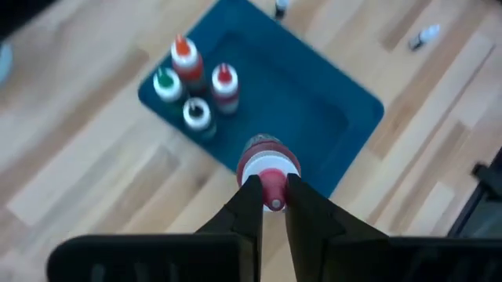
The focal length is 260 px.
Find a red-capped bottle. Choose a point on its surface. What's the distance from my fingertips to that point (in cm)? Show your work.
Where the fingertips would meet: pixel (276, 187), depth ≈ 11.0 cm
Red-capped bottle: pixel (223, 78), depth ≈ 26.4 cm
Forward = object depth − fingertip depth = 26.4 − 11.0 = 15.4 cm
Right of the fingertips ≈ -4.0 cm
Down from the fingertips ≈ -8.6 cm
Total distance = √(forward² + right² + down²) = √(15.4² + (-4.0)² + (-8.6)²) = 18.1 cm
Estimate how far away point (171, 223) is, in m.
0.337
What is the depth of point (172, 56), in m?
0.271
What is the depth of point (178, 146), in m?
0.352
